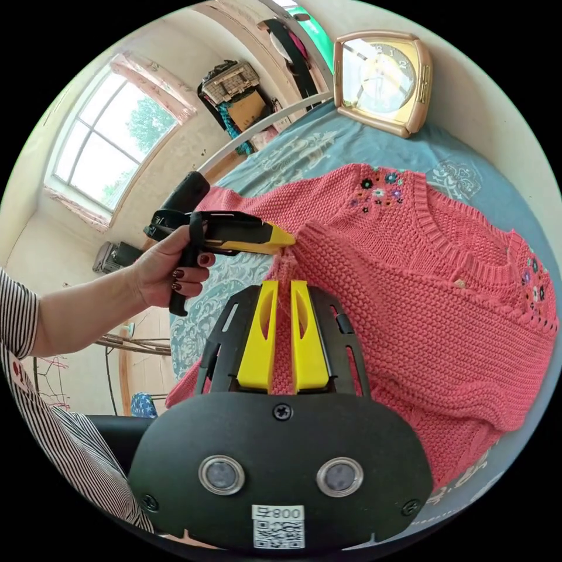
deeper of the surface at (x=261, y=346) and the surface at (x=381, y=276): the surface at (x=381, y=276)
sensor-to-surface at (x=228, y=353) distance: 6.9 cm
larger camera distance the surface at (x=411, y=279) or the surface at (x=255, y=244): the surface at (x=411, y=279)
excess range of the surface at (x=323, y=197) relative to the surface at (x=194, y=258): 12.3 cm
